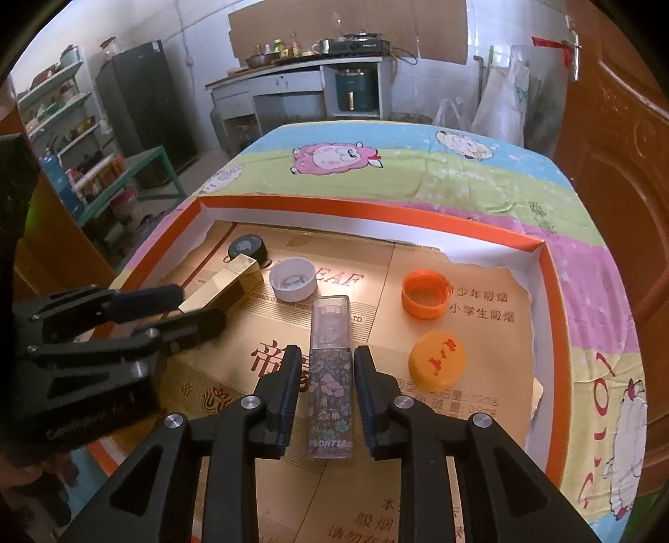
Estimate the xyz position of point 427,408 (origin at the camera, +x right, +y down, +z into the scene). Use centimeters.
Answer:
(3.2, 4.0, 7.4)

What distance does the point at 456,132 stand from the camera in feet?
1.12

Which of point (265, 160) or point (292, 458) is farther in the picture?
point (265, 160)

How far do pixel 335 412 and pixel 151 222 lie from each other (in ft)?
5.68

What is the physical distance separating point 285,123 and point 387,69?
34.09 inches

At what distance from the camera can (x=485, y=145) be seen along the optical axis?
0.31 metres

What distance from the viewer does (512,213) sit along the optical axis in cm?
20.3

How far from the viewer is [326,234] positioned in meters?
0.20

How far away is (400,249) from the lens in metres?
0.18

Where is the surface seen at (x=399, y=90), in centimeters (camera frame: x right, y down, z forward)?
(47.2, -133.2, 133.8)

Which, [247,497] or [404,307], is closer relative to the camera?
[247,497]

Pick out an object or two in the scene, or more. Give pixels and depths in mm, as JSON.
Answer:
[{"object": "floral lip-product tube", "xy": [330, 376], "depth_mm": 111}, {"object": "open orange cap", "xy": [424, 293], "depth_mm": 151}, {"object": "yellow-orange cap", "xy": [436, 359], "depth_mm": 114}]

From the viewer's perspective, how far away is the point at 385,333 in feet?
0.46

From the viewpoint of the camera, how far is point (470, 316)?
5.47 inches

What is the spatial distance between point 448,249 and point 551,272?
7.8 cm

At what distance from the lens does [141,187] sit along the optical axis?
6.260ft

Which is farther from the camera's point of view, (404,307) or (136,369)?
(404,307)

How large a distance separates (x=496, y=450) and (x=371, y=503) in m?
0.07
